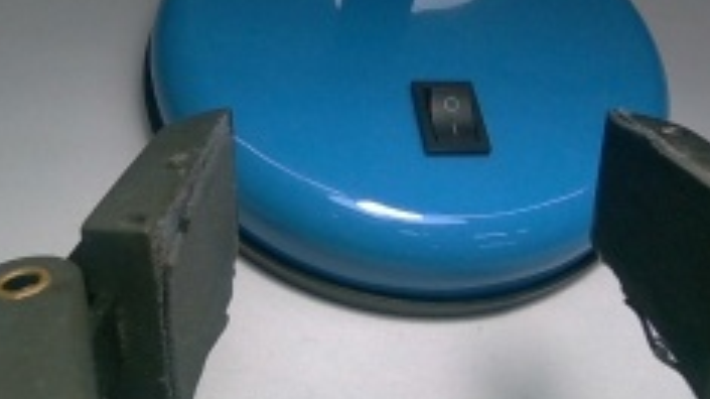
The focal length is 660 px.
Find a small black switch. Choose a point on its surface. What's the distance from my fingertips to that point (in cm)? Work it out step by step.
Where the fingertips would meet: at (409, 160), depth ~ 11.2 cm
Small black switch: at (451, 122), depth ~ 15.1 cm
Forward = object depth - fingertip depth = 15.1 - 11.2 = 3.9 cm
Right of the fingertips ~ 1.3 cm
Down from the fingertips ~ -0.8 cm
Distance = sqrt(forward**2 + right**2 + down**2) = sqrt(3.9**2 + 1.3**2 + (-0.8)**2) = 4.2 cm
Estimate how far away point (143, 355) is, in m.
0.072
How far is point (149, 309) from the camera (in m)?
0.070
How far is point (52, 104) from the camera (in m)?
0.172
